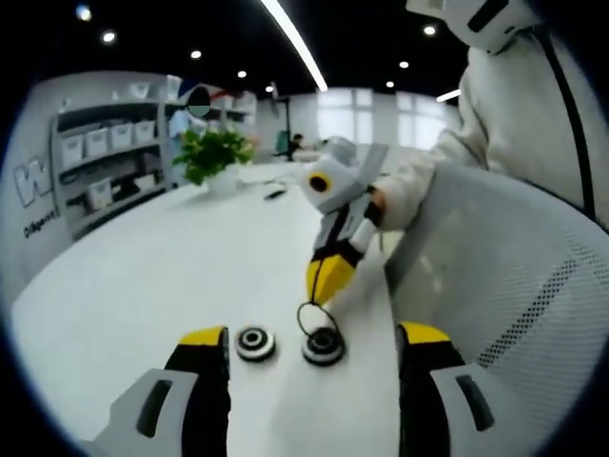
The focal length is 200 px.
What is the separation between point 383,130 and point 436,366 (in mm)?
5145

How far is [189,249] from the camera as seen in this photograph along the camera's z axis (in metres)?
0.385

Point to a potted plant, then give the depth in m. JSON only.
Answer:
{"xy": [214, 153], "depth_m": 0.699}

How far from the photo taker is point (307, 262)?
335mm

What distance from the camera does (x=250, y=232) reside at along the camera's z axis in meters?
0.449

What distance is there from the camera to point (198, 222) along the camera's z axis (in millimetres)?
535

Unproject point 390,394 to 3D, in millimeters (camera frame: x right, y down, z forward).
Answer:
(73, 145, 129)

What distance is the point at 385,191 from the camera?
0.269 m

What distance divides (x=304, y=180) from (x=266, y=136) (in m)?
4.950

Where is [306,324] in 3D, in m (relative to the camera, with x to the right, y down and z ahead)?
(-0.003, 0.104, 0.218)

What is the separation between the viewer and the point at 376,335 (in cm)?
19.6

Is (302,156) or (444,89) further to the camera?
(444,89)

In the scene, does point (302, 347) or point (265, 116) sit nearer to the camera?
point (302, 347)

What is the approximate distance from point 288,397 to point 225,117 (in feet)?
12.687

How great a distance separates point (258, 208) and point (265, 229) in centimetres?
18.5

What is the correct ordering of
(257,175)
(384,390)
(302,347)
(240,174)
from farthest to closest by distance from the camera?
(240,174) → (257,175) → (302,347) → (384,390)

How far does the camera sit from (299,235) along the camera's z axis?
1.403 ft

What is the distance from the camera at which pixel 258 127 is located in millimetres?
4454

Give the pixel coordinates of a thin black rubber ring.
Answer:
(303, 315)
